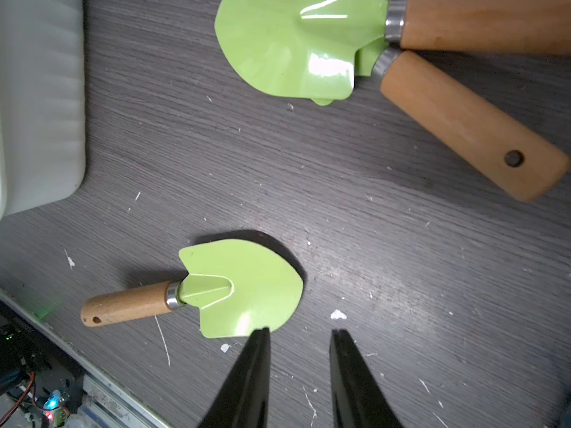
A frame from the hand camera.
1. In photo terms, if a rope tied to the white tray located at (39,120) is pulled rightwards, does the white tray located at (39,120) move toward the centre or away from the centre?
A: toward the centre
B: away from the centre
A
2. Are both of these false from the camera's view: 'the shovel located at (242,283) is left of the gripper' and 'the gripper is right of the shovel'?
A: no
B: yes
A
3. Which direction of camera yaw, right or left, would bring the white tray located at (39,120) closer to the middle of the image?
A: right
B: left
B
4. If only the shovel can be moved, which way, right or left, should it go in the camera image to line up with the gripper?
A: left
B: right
B
